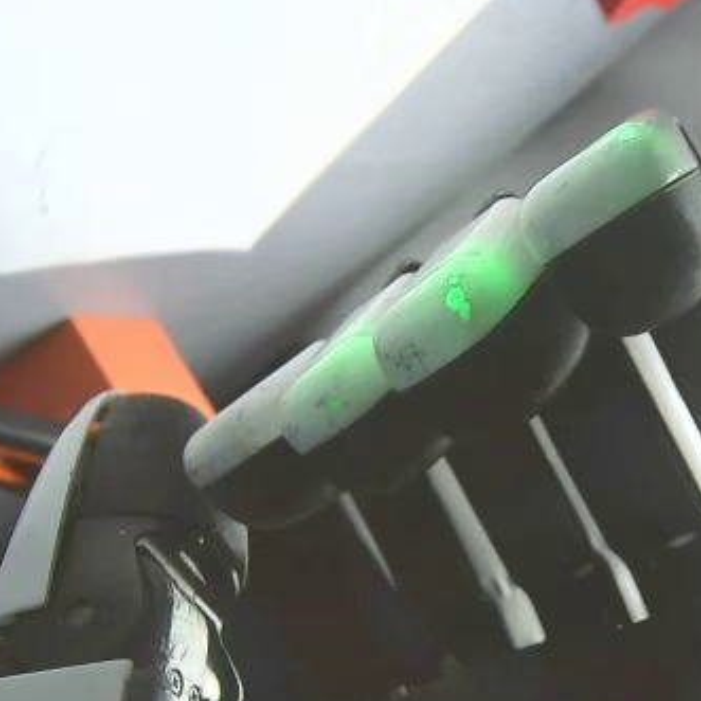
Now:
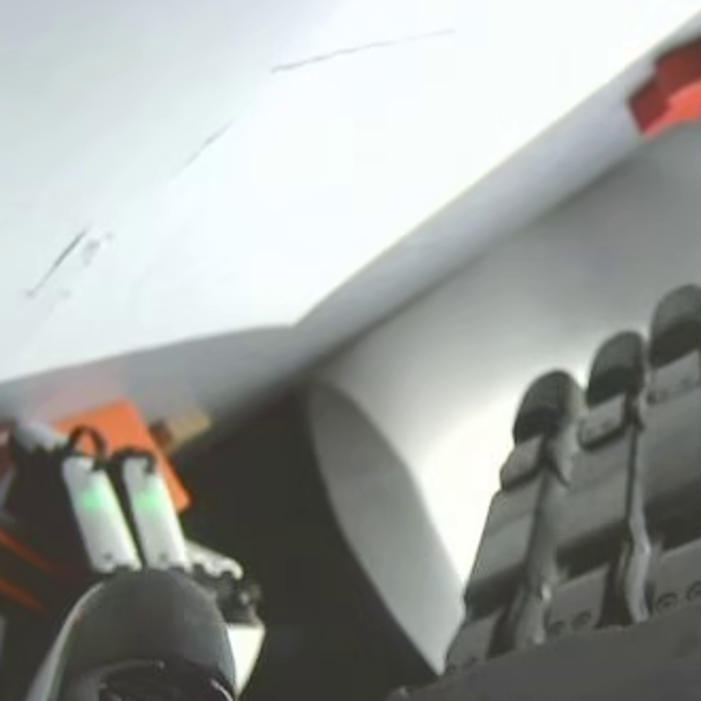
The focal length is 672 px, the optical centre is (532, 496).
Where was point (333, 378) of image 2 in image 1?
[314, 331]
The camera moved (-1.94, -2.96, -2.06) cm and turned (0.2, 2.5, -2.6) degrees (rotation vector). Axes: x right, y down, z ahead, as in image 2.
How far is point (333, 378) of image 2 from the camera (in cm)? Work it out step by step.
Match in image 1: (314, 331)
Lens distortion: small
With the camera's turn undone = (314, 331) rotated by (-0.2, -2.5, 2.6) degrees = (289, 320)
Shift in y = 320 - 378 = -58 px
Pixels from centre = 320 - 496 = -176 px
Depth = (focal length * move down - pixels from centre * move ahead) / shift = (672 * (-2.96) - (-176) * (-2.06)) / (-58) = (-1989.12 - 362.56) / (-58) = -2351.68 / (-58) = 40.5 cm
